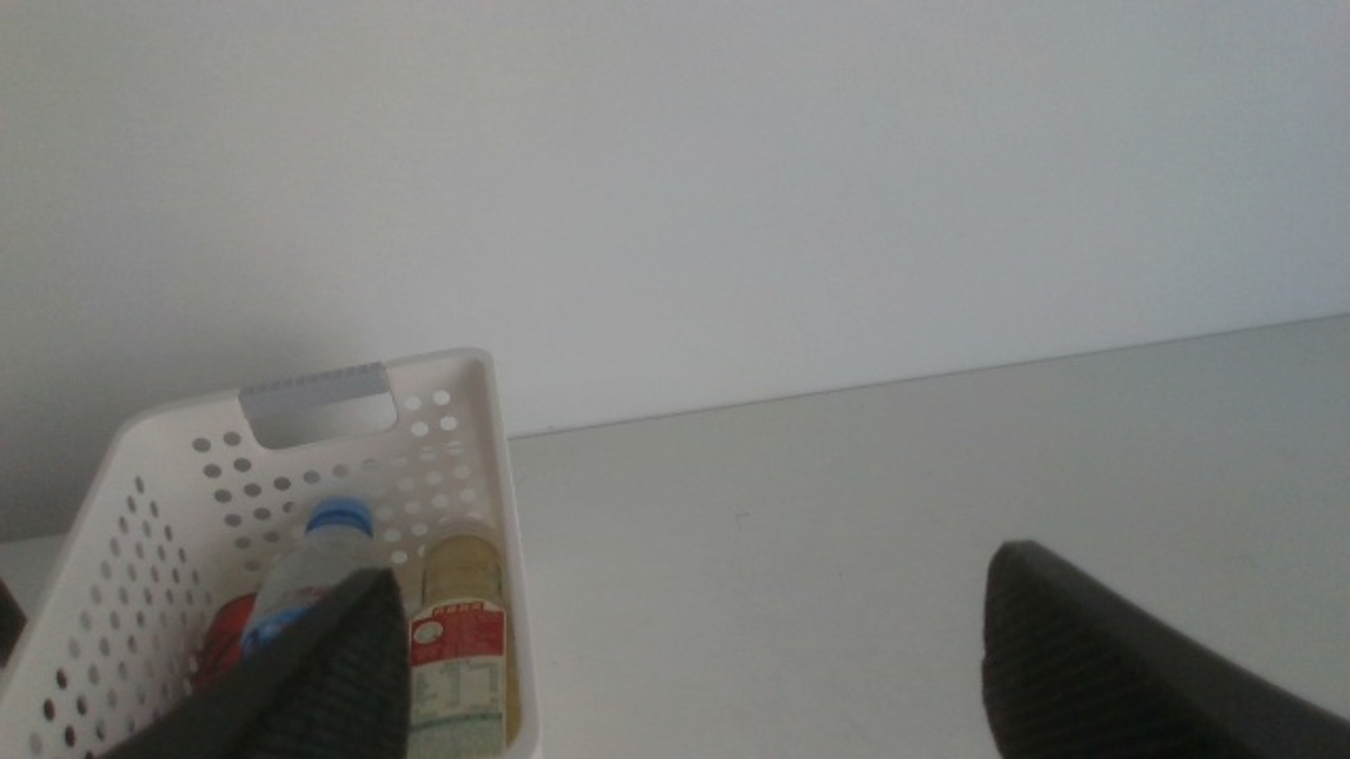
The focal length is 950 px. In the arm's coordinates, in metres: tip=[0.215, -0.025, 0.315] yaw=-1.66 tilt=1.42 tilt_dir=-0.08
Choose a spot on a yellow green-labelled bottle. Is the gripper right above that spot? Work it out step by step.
Yellow green-labelled bottle: at (463, 631)
Going straight down, the gripper lands: below the picture
Gap right in the picture: about -0.118 m
Gap up in the picture: about 0.231 m
Picture right, in the arm's axes = (cos(yaw), sin(yaw)) = (cos(-1.66), sin(-1.66)) = (-0.089, -0.996)
Picture up, in the arm's axes = (-sin(yaw), cos(yaw)) = (0.996, -0.089)
Move = gap right * picture right + gap up * picture up = -0.118 * (-0.089, -0.996) + 0.231 * (0.996, -0.089) = (0.241, 0.097) m
Goal = tip + move = (0.215, -0.025) + (0.241, 0.097) = (0.456, 0.072) m
Distance to move = sqrt(0.241^2 + 0.097^2) = 0.260 m
Lined up (within 0.02 m)? 0.260 >= 0.02, so no
